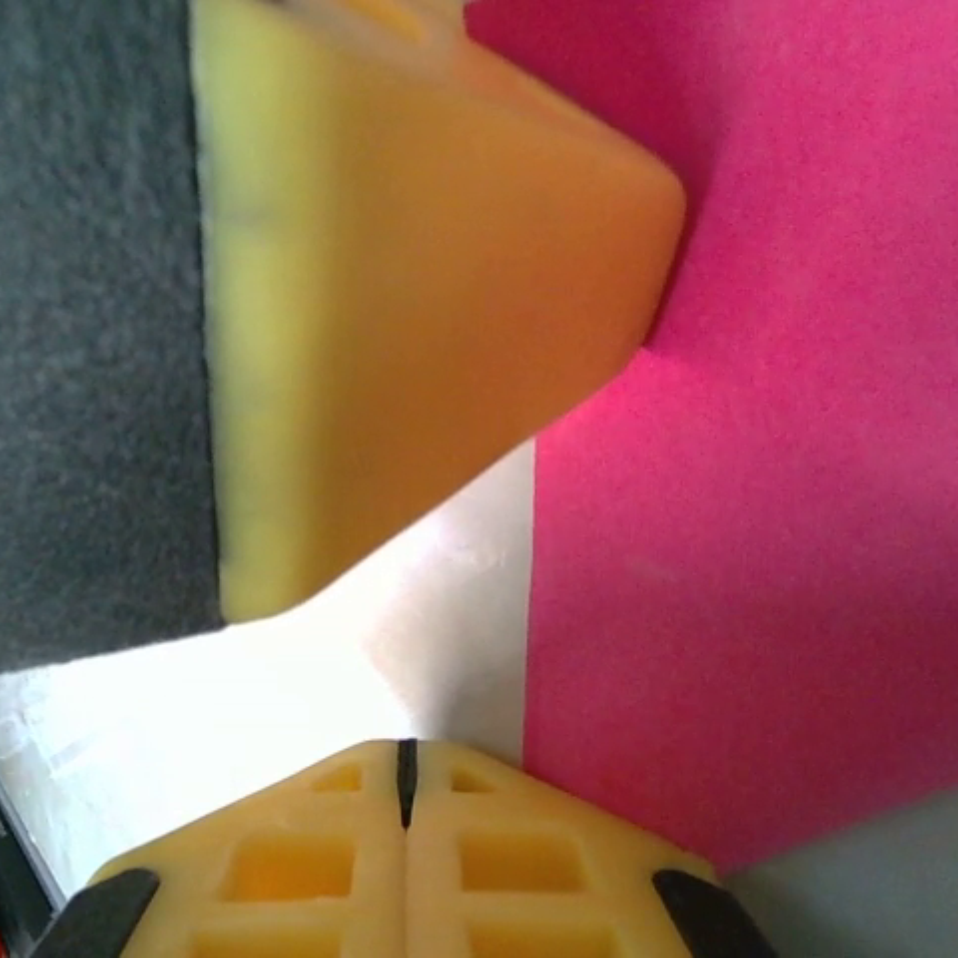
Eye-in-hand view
What does the arm have to do, in the gripper's frame, to bring its fingertips to the pink sheet at pixel (789, 599)?
Right: 2.8 cm, up: 3.9 cm and back: 1.9 cm
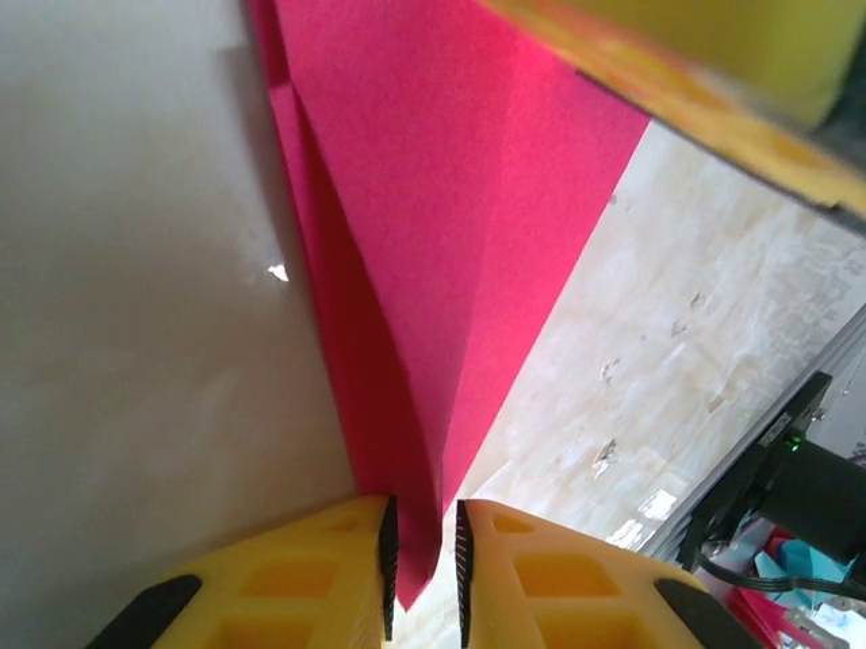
What does the arm have to do, in the gripper's frame, to bring its fingertips to the paper at pixel (455, 162)?
Right: 0.3 cm, up: 6.1 cm and forward: 0.5 cm
